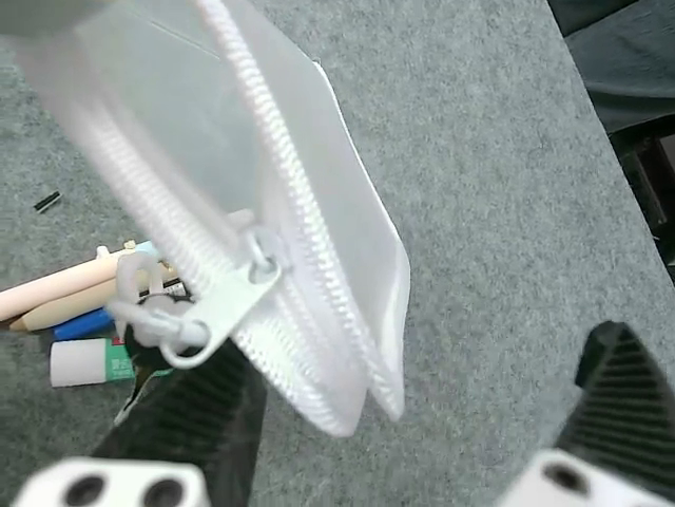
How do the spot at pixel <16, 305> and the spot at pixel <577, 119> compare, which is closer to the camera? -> the spot at pixel <16, 305>
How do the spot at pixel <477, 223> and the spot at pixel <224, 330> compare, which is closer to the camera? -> the spot at pixel <224, 330>
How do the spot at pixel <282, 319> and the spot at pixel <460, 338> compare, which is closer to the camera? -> the spot at pixel <282, 319>
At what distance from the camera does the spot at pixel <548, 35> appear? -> about 38.8cm
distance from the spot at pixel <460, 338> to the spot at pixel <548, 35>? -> about 25.9cm
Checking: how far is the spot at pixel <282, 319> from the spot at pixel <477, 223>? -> about 26.3cm
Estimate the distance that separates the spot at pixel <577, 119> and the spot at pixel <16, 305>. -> about 40.4cm
